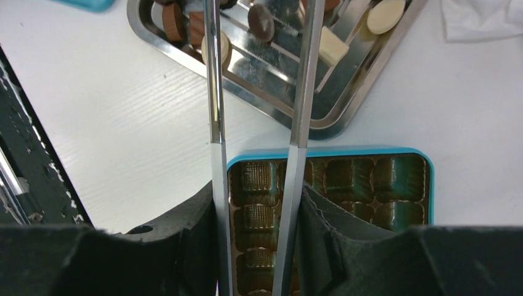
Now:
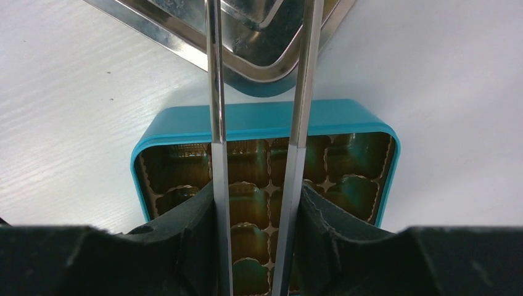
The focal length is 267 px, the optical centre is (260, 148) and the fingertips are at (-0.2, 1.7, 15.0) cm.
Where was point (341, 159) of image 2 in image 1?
[386, 187]
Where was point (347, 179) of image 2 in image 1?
[394, 204]
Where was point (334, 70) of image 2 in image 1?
[372, 124]
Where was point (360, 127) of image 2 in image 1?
[395, 150]
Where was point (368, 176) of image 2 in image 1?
[412, 199]
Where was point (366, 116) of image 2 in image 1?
[401, 146]
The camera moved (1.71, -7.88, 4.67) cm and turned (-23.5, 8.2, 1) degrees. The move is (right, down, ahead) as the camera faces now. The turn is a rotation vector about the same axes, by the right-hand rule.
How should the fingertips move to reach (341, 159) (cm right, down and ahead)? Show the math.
Same point in image 1: (386, 187)
Lens distortion: small
Without the rotation = (386, 187) rotated by (23.5, -8.2, -1) degrees = (344, 74)
Parallax in y = 74 - 159 = -85 px
Pixels from centre = 74 - 148 = -74 px
Depth = (focal length × move down - pixels from centre × move ahead) / parallax = (267 × (-7.88) - (-74) × 4.67) / (-85) = (-2103.96 - (-345.58)) / (-85) = -1758.38 / (-85) = 20.7 cm
Right of the camera = (x - centre x) × depth / focal length = (341 - 260) × 20.7 / 267 = 6.3 cm
Down from the camera = (y - centre y) × depth / focal length = (159 - 148) × 20.7 / 267 = 0.9 cm
From the fingertips = (right, down, depth) - fingertips = (6.3, 0.9, 20.7) - (-0.2, 1.7, 15.0) = (6.5, -0.8, 5.7) cm
Would closing now pinch that exact spot? no
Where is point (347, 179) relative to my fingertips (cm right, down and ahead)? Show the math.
Same point in image 1: (394, 204)
Lens distortion: small
Without the rotation = (394, 204) rotated by (23.5, -8.2, -1) degrees = (349, 91)
Parallax in y = 91 - 179 = -88 px
Pixels from centre = 91 - 148 = -57 px
Depth = (focal length × move down - pixels from centre × move ahead) / parallax = (267 × (-7.88) - (-57) × 4.67) / (-88) = (-2103.96 - (-266.19)) / (-88) = -1837.77 / (-88) = 20.9 cm
Right of the camera = (x - centre x) × depth / focal length = (347 - 260) × 20.9 / 267 = 6.8 cm
Down from the camera = (y - centre y) × depth / focal length = (179 - 148) × 20.9 / 267 = 2.4 cm
From the fingertips = (right, down, depth) - fingertips = (6.8, 2.4, 20.9) - (-0.2, 1.7, 15.0) = (7.0, 0.7, 5.9) cm
Would closing now pinch that exact spot? no
